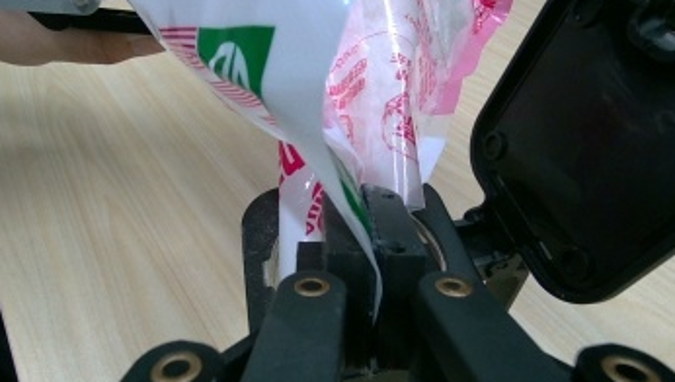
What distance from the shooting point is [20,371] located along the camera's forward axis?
18.8 centimetres

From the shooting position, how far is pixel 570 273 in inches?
4.59

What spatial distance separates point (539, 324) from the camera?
0.703 feet

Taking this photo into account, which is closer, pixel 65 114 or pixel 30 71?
pixel 65 114

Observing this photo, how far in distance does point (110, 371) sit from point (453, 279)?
18.2 centimetres

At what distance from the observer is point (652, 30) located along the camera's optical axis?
9.8 centimetres

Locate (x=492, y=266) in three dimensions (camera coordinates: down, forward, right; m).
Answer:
(0.024, 0.140, 0.050)

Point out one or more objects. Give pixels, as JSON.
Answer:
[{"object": "pink-printed plastic bag", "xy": [348, 67]}]

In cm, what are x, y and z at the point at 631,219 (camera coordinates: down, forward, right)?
(0.7, 10.3, 6.9)

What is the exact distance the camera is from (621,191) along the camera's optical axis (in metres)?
0.10

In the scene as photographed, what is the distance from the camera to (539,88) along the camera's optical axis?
131 millimetres

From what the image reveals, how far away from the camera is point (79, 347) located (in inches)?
7.73

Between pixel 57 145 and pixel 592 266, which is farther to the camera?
pixel 57 145

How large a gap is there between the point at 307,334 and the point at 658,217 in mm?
85

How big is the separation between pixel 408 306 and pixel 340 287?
16mm

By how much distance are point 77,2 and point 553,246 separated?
0.585 ft

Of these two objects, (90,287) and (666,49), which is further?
(90,287)

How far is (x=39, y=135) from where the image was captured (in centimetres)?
29.7
